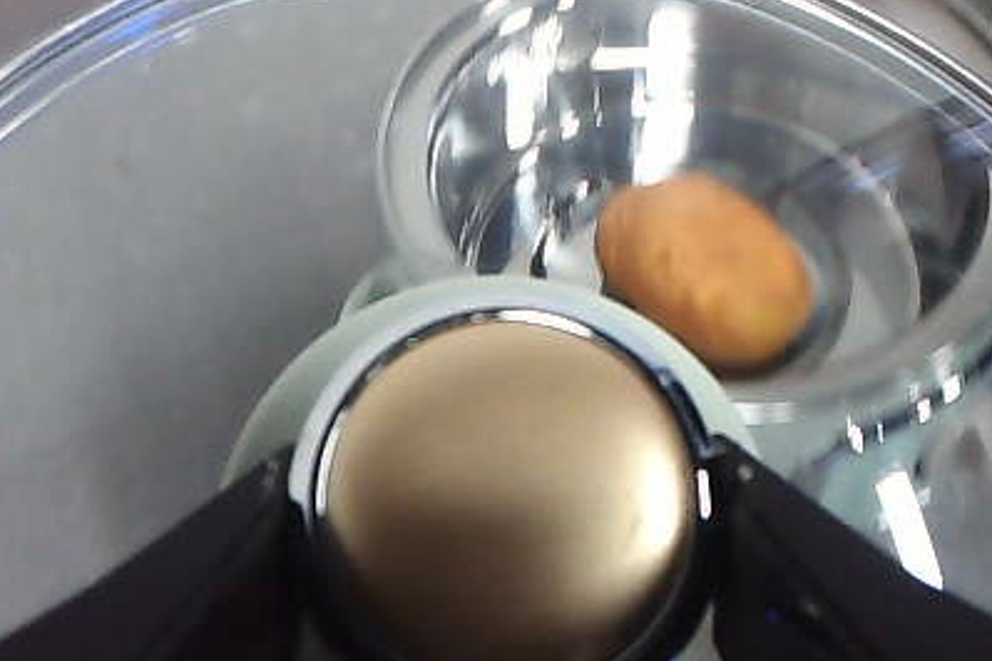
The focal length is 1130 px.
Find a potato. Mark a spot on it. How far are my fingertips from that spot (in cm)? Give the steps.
Where the fingertips would meet: at (504, 475), depth ≈ 13.3 cm
Potato: at (694, 252), depth ≈ 42.2 cm
Ahead = object depth − fingertip depth = 42.2 − 13.3 = 28.9 cm
Right of the fingertips ≈ 7.1 cm
Down from the fingertips ≈ -2.5 cm
Total distance = √(ahead² + right² + down²) = √(28.9² + 7.1² + (-2.5)²) = 29.9 cm
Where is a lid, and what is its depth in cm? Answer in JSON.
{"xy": [16, 364], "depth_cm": 52.0}
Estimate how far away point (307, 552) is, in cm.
11.2
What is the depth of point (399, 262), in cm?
40.0
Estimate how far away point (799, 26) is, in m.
0.20
